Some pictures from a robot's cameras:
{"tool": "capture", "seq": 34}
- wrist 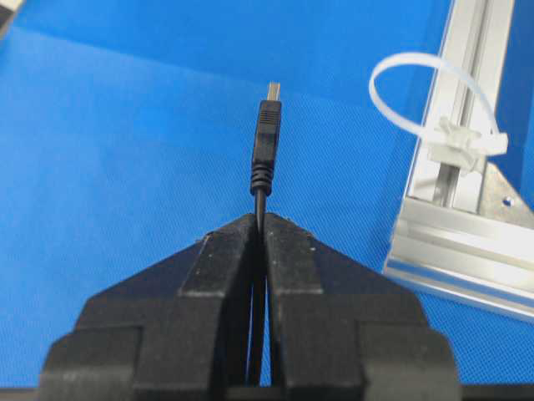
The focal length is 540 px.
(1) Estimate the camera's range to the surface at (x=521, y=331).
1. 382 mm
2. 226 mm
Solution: 2.
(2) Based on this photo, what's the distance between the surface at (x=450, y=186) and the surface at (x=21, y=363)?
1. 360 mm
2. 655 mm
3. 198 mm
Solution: 3.
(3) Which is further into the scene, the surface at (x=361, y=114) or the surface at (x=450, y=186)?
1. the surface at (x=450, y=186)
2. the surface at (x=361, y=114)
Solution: 2.
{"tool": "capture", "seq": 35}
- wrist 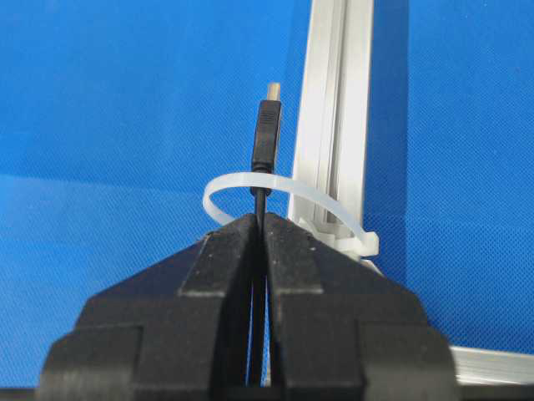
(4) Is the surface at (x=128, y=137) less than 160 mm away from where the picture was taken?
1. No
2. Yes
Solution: 1.
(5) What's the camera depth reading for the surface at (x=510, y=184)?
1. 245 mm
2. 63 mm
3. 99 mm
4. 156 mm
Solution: 1.
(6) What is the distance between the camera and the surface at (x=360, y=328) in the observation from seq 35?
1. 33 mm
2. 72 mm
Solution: 2.
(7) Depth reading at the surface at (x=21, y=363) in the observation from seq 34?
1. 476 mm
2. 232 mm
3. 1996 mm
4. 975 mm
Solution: 2.
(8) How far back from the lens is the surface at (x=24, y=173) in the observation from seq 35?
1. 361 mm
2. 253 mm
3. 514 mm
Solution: 2.
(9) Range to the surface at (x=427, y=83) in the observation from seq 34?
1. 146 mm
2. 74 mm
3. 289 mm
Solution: 3.
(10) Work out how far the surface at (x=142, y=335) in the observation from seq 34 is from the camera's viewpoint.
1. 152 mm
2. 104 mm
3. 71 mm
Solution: 3.
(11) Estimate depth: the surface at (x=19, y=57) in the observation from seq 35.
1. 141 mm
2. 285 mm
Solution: 2.
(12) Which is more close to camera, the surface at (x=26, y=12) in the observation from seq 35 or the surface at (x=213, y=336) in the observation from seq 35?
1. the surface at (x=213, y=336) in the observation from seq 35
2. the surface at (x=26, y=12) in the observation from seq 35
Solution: 1.
